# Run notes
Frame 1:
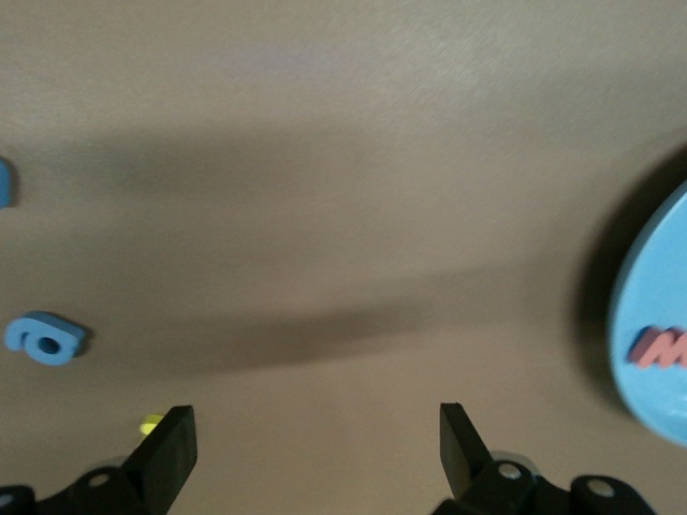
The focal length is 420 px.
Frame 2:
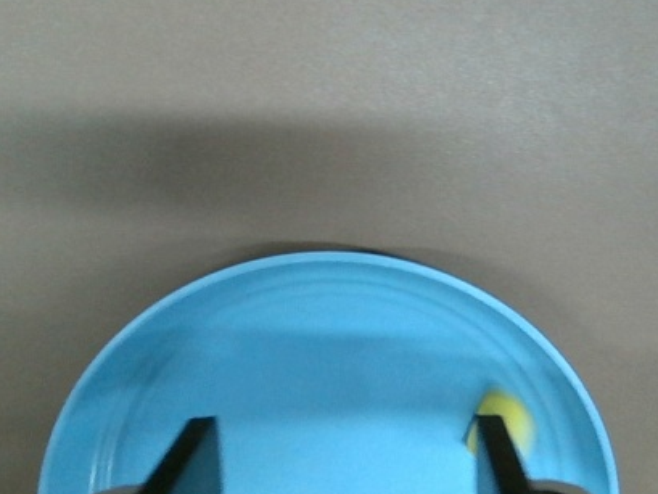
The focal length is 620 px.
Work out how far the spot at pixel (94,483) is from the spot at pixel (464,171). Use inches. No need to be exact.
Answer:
7in
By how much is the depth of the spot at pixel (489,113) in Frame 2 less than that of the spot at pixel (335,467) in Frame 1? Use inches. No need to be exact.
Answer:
2in
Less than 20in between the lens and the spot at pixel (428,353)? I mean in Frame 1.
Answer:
yes
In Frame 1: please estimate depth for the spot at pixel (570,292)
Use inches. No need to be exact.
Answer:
9in
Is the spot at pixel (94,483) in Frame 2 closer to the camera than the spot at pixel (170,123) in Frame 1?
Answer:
no
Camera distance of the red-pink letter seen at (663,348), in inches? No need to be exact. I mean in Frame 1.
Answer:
9in
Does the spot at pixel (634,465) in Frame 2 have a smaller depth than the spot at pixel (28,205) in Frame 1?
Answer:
no
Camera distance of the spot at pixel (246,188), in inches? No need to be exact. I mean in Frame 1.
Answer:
8in
